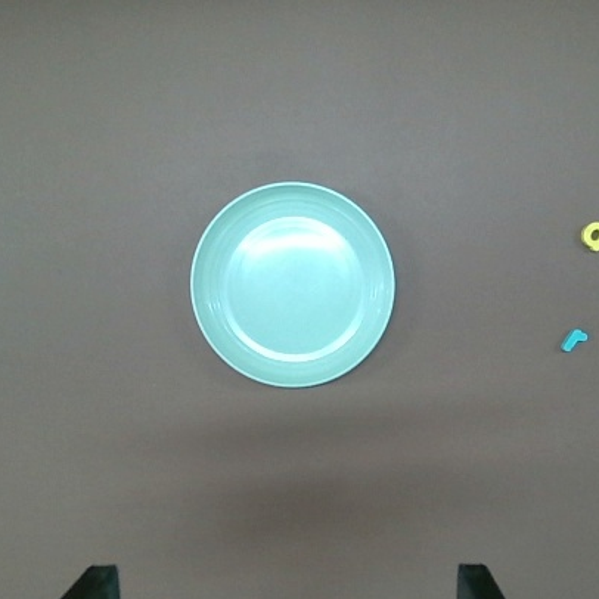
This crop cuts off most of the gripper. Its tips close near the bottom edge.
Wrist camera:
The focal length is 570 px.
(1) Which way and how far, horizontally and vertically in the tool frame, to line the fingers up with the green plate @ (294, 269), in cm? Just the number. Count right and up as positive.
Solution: (-2.2, 11.7)
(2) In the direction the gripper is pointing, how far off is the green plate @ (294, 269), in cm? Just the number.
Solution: 41.7
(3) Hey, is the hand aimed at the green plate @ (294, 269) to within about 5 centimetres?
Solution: no
